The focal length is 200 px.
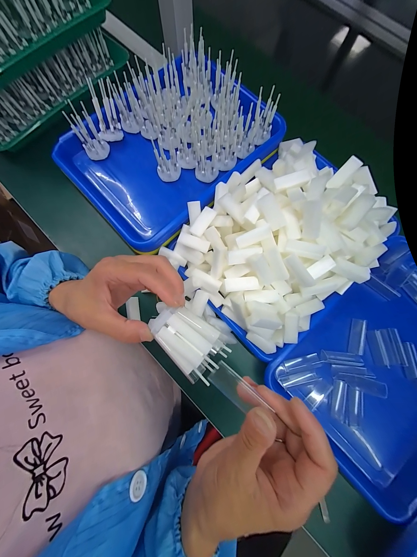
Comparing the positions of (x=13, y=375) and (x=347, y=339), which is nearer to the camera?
(x=13, y=375)

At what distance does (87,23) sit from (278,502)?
677 millimetres

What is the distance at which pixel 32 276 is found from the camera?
228 mm

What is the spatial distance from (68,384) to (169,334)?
0.348 ft

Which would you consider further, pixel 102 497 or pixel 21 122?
pixel 21 122

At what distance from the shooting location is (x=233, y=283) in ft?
0.896

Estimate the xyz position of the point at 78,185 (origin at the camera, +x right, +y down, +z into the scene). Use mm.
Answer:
(-225, -162, 346)

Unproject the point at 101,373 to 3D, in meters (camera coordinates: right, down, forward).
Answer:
(-0.114, 0.101, 0.212)

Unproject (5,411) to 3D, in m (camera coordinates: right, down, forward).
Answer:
(-0.148, 0.097, 0.146)

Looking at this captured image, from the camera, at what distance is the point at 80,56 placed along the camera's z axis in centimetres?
40.5

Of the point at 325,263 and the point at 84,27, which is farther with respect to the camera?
the point at 84,27

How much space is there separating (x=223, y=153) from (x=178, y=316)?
292 mm

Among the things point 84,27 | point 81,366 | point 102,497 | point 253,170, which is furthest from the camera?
point 84,27

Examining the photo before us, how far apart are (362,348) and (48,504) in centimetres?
39.3

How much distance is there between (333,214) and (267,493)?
29.2 cm

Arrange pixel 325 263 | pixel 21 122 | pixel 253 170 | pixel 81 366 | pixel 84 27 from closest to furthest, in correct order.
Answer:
pixel 81 366, pixel 325 263, pixel 253 170, pixel 84 27, pixel 21 122

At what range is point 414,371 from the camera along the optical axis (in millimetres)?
306

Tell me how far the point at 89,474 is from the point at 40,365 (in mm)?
99

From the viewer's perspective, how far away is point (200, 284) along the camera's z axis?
280 millimetres

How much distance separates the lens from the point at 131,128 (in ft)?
1.161

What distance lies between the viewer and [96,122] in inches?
13.36

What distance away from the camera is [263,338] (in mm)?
277

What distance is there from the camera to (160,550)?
174mm
